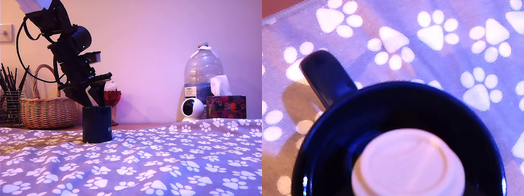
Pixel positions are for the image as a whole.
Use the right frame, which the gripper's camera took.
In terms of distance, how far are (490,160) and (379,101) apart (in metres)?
0.052

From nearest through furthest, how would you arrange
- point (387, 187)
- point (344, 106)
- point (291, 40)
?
point (387, 187)
point (344, 106)
point (291, 40)

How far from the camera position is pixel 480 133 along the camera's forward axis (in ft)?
0.433

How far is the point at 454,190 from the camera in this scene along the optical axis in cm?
9.8

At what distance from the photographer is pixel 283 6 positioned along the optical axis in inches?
9.47

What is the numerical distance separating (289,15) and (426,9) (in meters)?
0.102

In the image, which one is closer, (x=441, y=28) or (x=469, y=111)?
(x=469, y=111)

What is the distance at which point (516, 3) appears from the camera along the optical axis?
256 mm

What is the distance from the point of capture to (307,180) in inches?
4.87

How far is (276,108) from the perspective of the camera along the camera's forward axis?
0.717 ft

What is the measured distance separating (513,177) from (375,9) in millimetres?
157

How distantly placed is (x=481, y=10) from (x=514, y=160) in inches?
4.57

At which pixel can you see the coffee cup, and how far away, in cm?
(399, 147), 10.8 cm

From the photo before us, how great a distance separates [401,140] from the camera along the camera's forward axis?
0.110 metres

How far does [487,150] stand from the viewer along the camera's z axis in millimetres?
131

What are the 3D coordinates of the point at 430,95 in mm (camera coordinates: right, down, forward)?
(16, -1, 135)

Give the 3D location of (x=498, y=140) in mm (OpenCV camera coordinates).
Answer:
(74, 30, 226)

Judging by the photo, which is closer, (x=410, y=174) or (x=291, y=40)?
(x=410, y=174)
